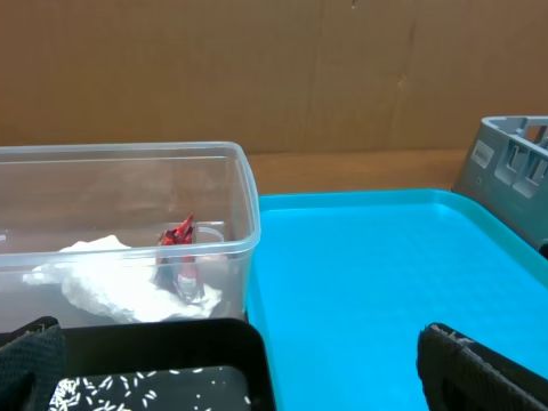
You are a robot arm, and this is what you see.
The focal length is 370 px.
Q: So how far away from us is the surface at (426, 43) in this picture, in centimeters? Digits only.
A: 58.1
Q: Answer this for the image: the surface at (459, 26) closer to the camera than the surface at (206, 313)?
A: no
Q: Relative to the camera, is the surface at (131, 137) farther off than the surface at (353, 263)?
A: yes
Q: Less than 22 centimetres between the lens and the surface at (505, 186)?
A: no
